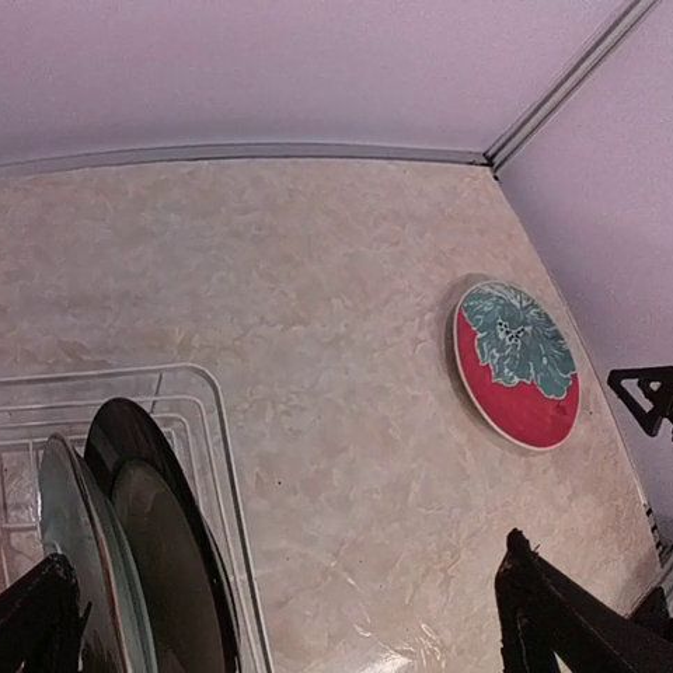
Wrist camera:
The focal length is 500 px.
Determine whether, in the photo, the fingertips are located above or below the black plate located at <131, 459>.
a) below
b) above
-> a) below
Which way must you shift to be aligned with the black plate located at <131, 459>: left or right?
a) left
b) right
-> a) left
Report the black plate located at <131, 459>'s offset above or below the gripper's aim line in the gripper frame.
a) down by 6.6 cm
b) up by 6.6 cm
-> a) down by 6.6 cm
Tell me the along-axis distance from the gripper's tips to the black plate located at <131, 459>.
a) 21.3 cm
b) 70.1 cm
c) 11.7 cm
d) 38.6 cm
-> c) 11.7 cm
